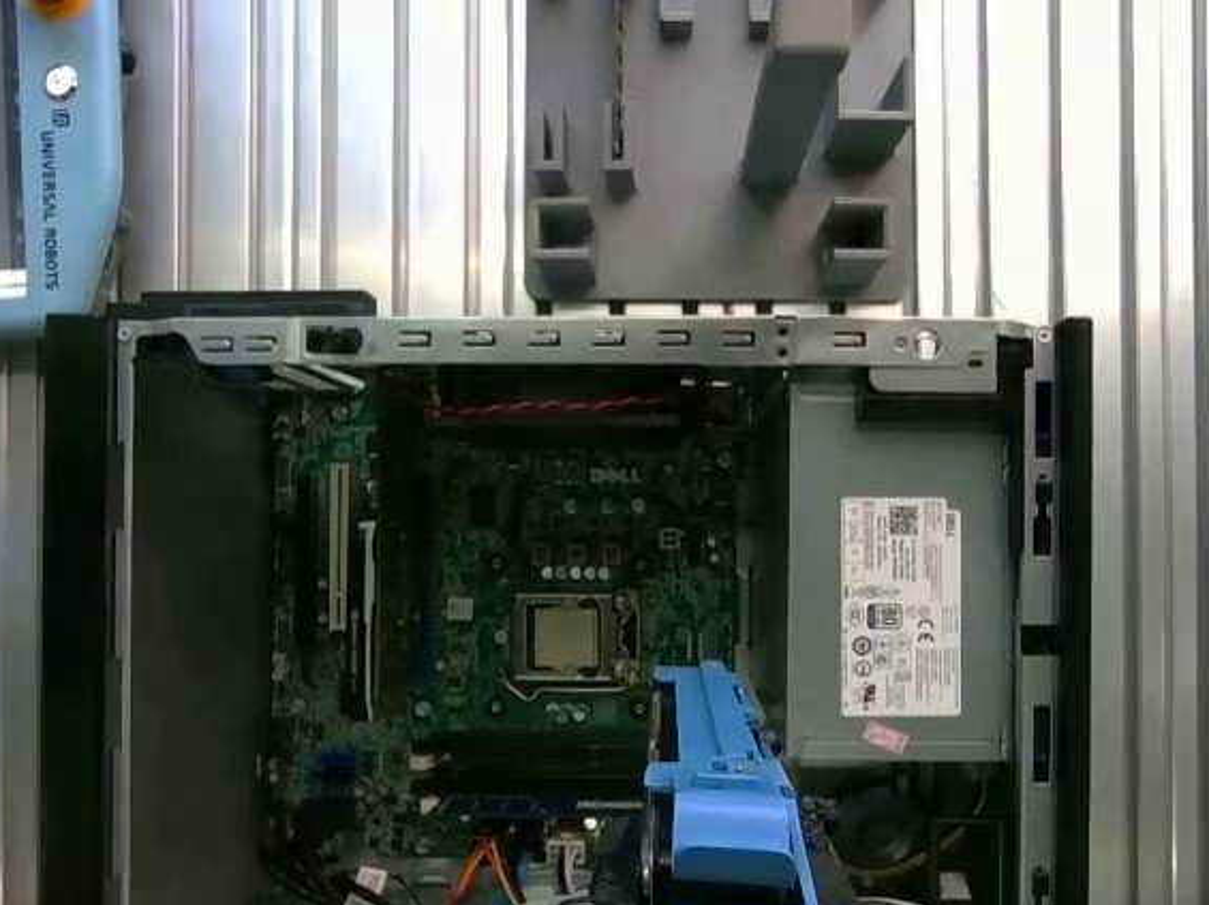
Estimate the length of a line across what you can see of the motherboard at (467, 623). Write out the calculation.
Real size ≈ 24.3 cm
Opposite edges: (274, 621), (736, 627)
Apparent size = √((736 - 274)² + (627 - 621)²) = 462 px
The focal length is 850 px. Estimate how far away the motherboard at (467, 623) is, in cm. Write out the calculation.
Distance = focal length × real size / apparent size = 850 × 24.3 / 462 = 44.7 cm
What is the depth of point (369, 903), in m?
0.37
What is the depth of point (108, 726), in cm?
29.0
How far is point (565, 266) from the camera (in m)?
0.43
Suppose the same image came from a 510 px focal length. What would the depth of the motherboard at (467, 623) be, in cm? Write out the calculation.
Distance = focal length × real size / apparent size = 510 × 24.3 / 462 = 26.8 cm
